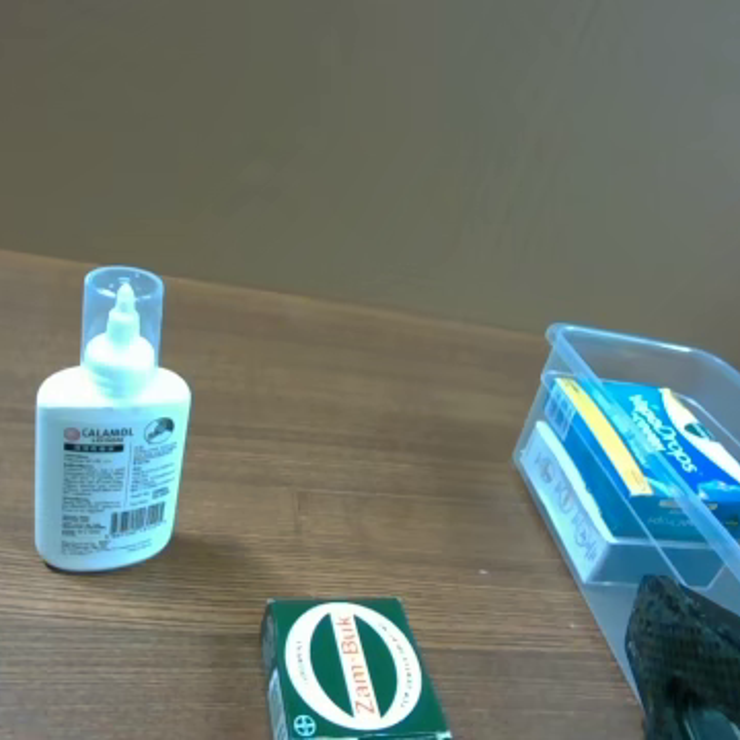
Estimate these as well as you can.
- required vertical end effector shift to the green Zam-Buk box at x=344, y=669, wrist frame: 15 cm down
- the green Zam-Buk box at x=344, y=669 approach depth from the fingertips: 11 cm
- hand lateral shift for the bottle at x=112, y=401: 8 cm to the left
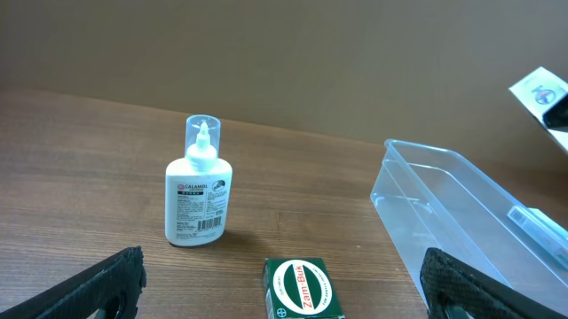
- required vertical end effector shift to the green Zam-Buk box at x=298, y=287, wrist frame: 15 cm down
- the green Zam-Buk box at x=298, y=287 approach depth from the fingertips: 11 cm
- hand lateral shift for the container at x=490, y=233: 27 cm to the right
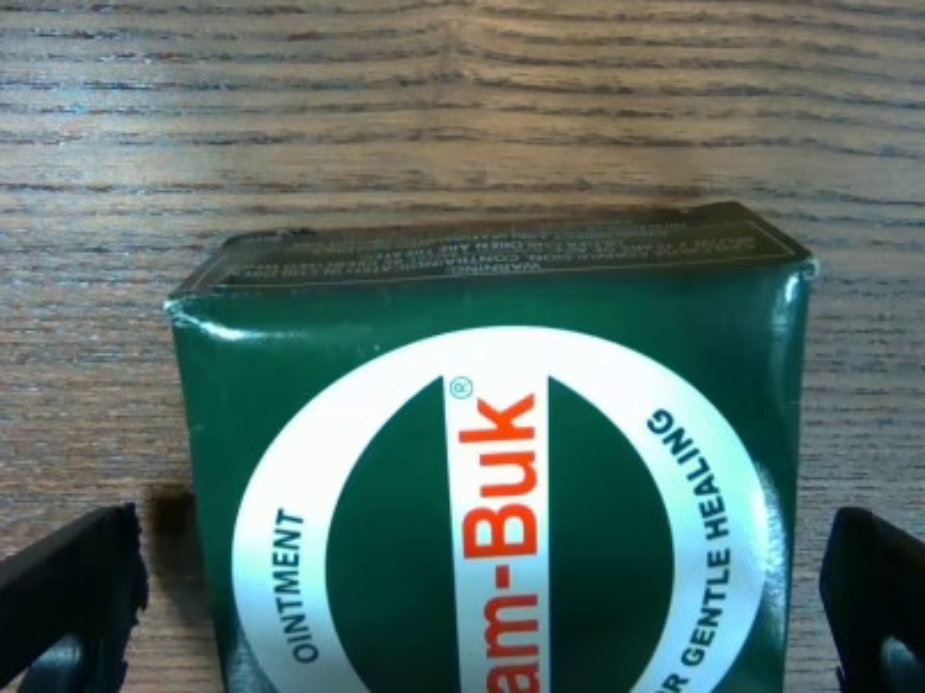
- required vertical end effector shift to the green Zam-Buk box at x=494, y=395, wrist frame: 3 cm up
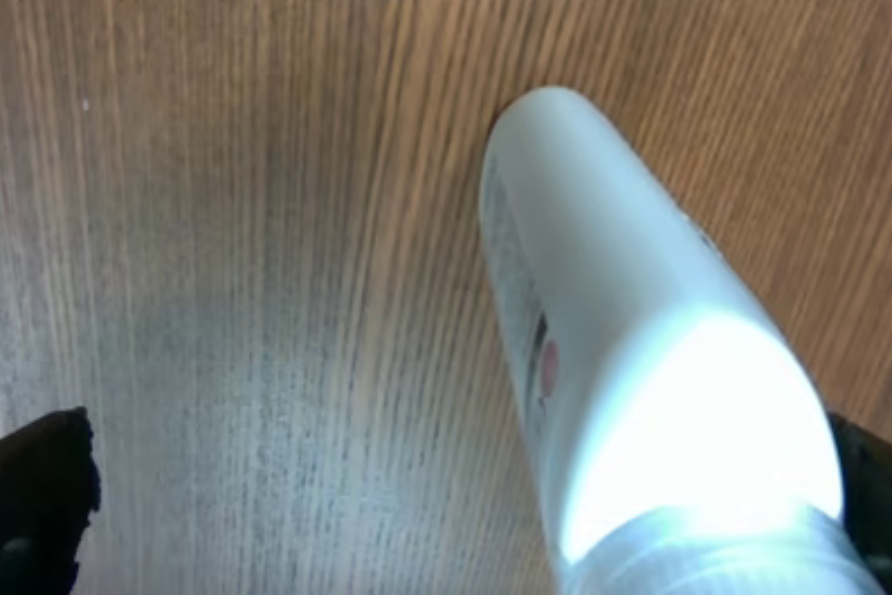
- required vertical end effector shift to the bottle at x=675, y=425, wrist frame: 2 cm up
